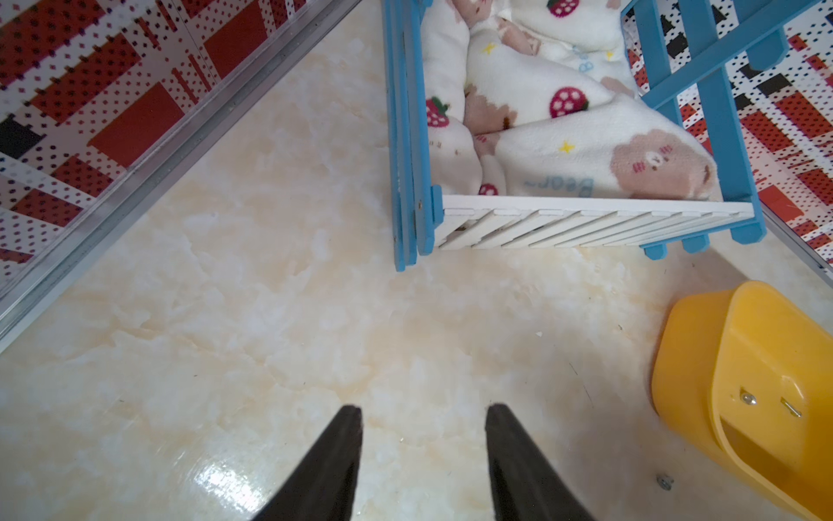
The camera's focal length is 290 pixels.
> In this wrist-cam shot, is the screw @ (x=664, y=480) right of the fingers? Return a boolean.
True
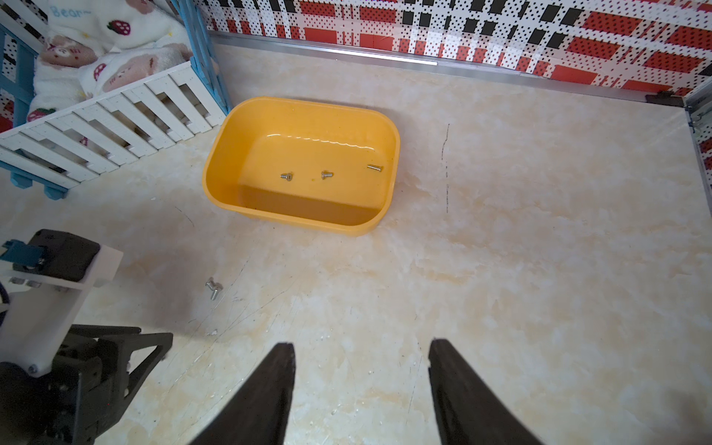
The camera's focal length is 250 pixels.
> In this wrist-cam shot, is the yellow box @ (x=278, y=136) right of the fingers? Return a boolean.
False
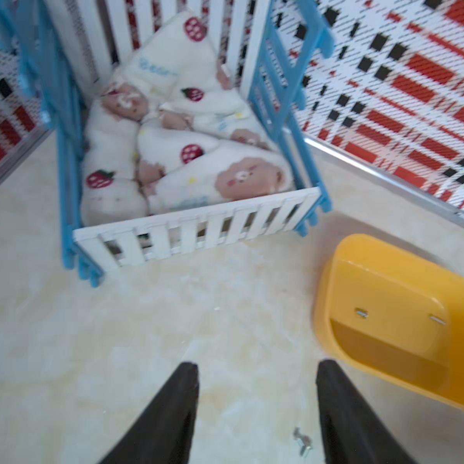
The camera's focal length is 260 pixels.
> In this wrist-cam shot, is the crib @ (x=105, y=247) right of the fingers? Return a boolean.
False
